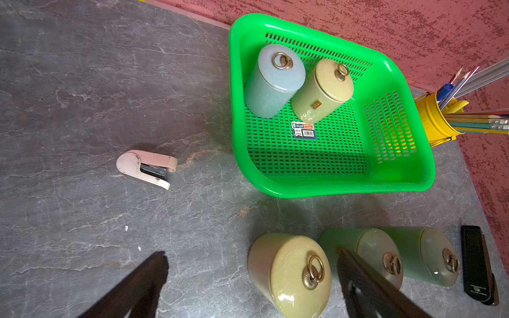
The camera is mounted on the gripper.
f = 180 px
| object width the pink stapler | 37 mm |
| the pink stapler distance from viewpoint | 234 mm |
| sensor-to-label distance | 365 mm |
